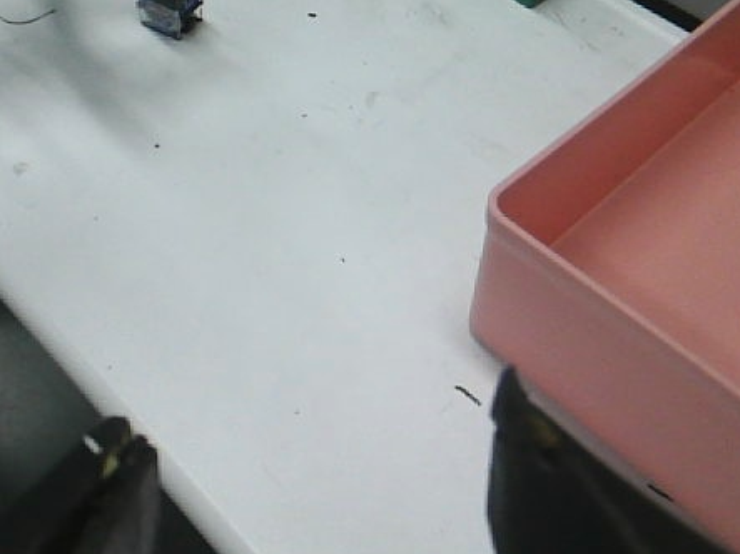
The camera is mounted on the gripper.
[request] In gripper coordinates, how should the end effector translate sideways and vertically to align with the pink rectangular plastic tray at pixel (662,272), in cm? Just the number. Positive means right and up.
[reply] [19.3, -10.3]
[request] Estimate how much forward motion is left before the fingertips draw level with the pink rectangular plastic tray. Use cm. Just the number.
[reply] 32.6
